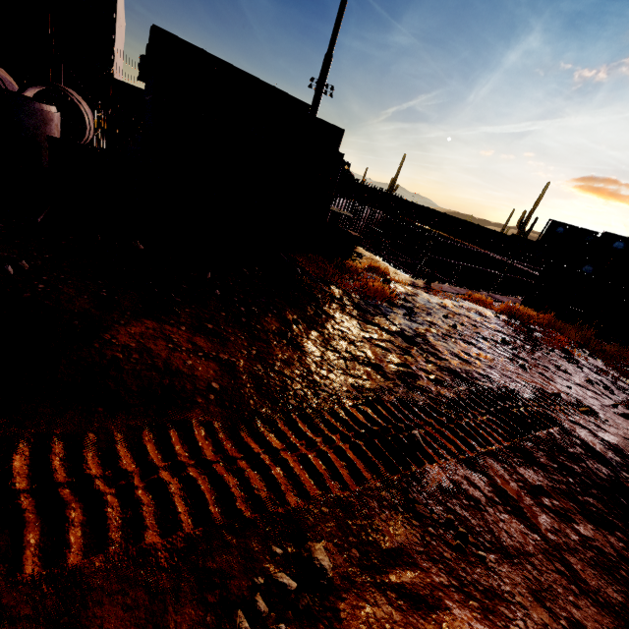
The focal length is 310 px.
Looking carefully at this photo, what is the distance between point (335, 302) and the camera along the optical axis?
17.7 feet

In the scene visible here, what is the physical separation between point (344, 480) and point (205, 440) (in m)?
0.96

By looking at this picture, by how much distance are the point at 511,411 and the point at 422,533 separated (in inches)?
92.0

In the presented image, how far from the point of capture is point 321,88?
1214 centimetres

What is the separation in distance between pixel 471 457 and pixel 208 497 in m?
2.25

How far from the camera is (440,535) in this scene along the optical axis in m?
2.03

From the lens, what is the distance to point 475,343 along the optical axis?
19.1 feet

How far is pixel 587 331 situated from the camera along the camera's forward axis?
9.60 metres

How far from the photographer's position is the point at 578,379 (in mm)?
5930

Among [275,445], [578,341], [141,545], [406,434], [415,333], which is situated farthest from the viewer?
[578,341]

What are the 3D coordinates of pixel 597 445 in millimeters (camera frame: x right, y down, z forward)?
(3276, 1521, 3646)

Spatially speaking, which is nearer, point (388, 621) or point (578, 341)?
point (388, 621)

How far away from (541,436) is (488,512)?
5.16 ft

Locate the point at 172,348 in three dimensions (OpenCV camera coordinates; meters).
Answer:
(-1.23, 0.29, 2.72)

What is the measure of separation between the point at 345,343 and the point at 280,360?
48.5 inches

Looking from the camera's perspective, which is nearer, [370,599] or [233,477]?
[370,599]

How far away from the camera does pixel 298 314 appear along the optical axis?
4.47 m

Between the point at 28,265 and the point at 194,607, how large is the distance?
139 inches

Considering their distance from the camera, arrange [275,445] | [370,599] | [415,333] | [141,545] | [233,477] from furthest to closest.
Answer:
[415,333]
[275,445]
[233,477]
[370,599]
[141,545]

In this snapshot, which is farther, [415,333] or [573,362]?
[573,362]

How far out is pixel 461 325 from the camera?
6551mm

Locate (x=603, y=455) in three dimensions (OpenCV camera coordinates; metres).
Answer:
(3.23, 1.58, 3.51)

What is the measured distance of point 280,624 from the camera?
134 centimetres
